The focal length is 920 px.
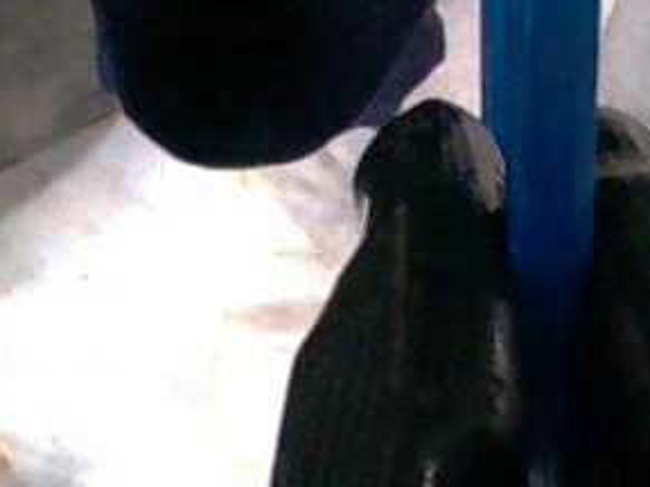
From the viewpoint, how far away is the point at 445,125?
0.276 ft

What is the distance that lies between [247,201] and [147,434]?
0.640 feet

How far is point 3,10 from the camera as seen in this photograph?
0.741m

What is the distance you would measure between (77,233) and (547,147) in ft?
2.353

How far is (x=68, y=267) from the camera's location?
29.49 inches

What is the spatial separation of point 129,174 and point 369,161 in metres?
0.694

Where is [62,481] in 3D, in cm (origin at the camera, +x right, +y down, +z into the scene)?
(-19.3, 17.5, 74.7)

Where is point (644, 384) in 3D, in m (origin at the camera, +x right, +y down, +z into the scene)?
(0.021, 0.010, 0.061)

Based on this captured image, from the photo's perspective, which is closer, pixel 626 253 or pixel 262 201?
pixel 626 253

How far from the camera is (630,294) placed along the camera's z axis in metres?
0.065

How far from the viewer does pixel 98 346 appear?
29.64 inches

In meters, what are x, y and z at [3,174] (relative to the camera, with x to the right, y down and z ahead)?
(-0.244, -0.055, 0.740)

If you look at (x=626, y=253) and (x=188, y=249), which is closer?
(x=626, y=253)

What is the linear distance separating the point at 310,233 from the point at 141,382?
0.175 metres

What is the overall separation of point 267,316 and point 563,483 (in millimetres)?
709

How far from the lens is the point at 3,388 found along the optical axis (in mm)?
739

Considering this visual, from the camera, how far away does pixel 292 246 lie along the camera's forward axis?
0.782 m

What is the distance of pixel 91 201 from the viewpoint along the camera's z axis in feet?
2.471

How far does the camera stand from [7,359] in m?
0.739
